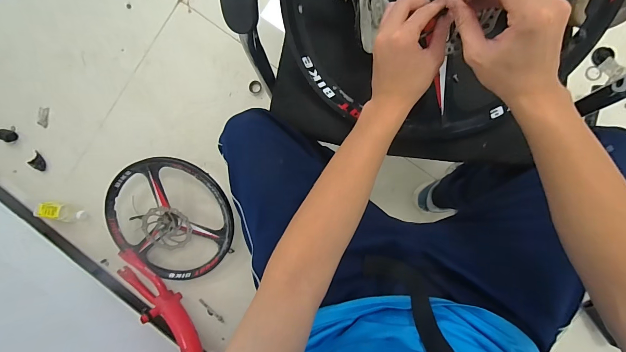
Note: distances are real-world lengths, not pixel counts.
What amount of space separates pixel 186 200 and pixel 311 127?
2.378ft

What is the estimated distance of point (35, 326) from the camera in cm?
75.8

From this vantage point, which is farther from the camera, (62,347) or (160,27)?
(160,27)

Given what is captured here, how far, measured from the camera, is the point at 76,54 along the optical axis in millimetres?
1071

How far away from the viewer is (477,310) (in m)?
0.45

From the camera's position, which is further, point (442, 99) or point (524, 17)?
point (442, 99)

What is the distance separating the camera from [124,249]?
1032mm

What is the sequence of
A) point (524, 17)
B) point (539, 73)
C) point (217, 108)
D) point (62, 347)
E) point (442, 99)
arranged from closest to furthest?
point (524, 17) → point (539, 73) → point (442, 99) → point (62, 347) → point (217, 108)

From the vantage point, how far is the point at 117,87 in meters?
1.09

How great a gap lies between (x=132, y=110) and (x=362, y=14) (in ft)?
3.18

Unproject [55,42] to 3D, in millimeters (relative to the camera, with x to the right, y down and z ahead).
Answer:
(-896, -464, 1063)

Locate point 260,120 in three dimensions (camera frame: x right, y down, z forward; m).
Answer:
(-0.090, -0.095, 0.517)

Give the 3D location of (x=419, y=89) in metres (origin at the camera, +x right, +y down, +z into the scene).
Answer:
(0.124, -0.100, 0.355)

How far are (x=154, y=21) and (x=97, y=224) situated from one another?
0.74m

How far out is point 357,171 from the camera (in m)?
0.34

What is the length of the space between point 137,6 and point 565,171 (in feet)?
4.23

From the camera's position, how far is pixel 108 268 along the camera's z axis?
1065 mm

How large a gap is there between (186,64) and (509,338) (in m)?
1.13

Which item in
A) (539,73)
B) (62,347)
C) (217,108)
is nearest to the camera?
(539,73)

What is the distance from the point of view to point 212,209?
3.769 feet

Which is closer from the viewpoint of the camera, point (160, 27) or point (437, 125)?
point (437, 125)

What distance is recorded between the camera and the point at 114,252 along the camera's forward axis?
3.415ft

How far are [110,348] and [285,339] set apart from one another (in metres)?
0.86
